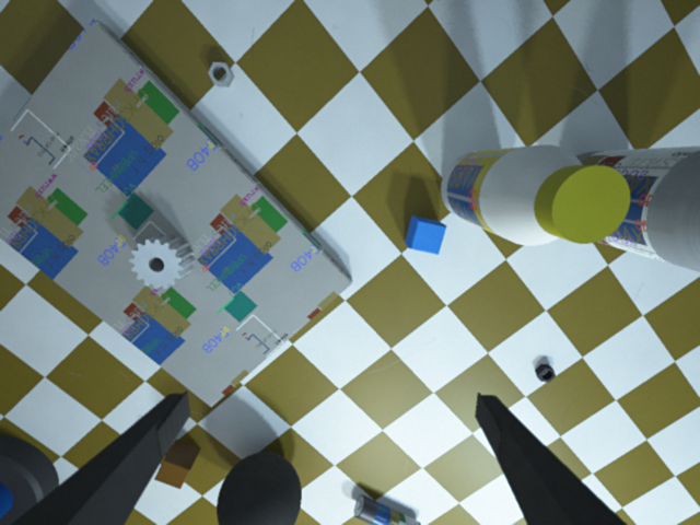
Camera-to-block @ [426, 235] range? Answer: The depth is 0.236 metres.
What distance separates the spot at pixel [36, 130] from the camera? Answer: Around 0.219 metres.
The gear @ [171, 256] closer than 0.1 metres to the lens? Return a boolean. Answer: False
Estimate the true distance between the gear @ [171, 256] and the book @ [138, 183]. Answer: I get 0.055 metres.
